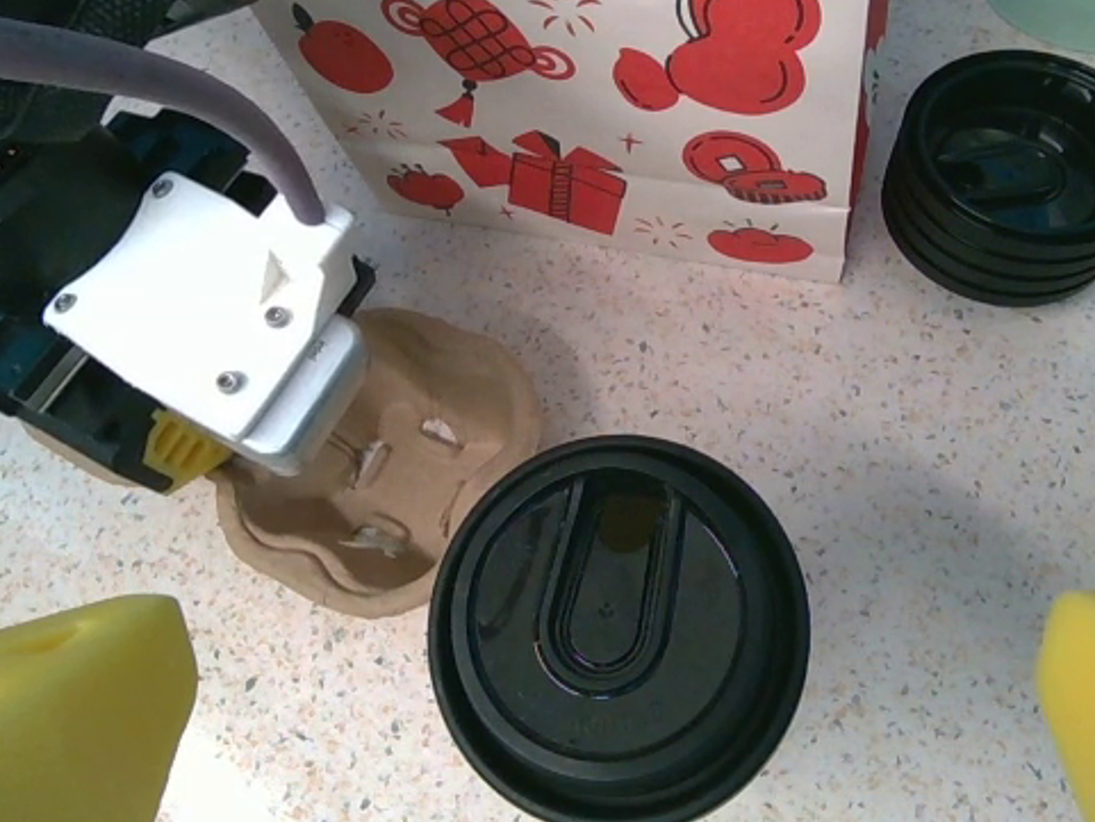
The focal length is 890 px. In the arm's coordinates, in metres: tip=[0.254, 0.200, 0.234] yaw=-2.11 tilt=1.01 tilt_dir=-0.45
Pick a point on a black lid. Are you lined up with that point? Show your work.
Black lid: at (620, 629)
Going straight down, the gripper lands at: (687, 738)
Gap right in the image ≈ -0.013 m
Gap up in the image ≈ 0.022 m
Image right, in the arm's axes = (cos(yaw), sin(yaw)) = (cos(-2.11), sin(-2.11)) = (-0.513, -0.858)
Image up, in the arm's axes = (-sin(yaw), cos(yaw)) = (0.858, -0.513)
Move = gap right * image right + gap up * image up = -0.013 * (-0.513, -0.858) + 0.022 * (0.858, -0.513) = (0.026, 0.000) m
New position = tip + move = (0.254, 0.200) + (0.026, 0.000) = (0.280, 0.200) m
Distance to move = sqrt(0.026^2 + 0.000^2) = 0.026 m
Lined up (within 0.02 m)? 0.026 >= 0.02, so no
